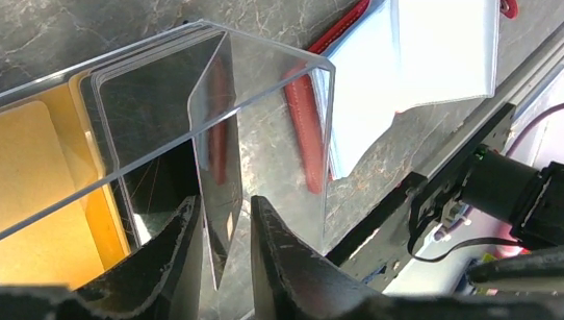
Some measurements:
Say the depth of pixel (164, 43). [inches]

approximately 6.5 inches

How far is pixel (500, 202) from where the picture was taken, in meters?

approximately 0.472 meters

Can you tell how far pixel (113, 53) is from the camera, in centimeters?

approximately 15.2 centimeters

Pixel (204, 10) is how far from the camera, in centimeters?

approximately 17.4 centimeters

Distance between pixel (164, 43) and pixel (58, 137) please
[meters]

approximately 0.052 meters

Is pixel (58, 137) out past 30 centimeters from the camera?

nope

